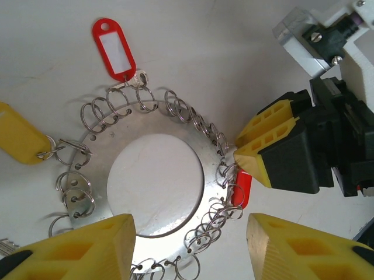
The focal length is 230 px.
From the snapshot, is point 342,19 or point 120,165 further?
point 120,165

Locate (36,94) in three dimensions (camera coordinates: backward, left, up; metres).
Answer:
(-0.151, 0.100, 0.030)

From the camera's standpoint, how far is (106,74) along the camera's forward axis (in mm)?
174

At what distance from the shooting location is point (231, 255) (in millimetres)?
225

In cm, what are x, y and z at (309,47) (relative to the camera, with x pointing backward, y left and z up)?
(-14.0, -7.5, 5.7)

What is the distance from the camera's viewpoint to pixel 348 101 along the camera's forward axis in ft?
0.53

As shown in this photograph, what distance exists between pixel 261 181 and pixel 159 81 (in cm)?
11.9

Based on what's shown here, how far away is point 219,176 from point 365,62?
5.52 inches

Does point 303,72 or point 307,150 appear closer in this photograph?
point 307,150

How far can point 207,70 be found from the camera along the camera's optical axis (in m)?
0.22

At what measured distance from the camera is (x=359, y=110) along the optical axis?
144 millimetres

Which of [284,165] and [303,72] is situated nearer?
[284,165]

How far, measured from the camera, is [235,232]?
229 mm

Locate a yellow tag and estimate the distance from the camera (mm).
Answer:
(20, 134), 141 mm

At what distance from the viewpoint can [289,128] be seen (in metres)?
0.17

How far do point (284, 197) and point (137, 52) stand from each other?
0.729 feet

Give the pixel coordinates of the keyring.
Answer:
[146,119]

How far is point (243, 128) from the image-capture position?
239 millimetres

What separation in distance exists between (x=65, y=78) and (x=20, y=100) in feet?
0.10
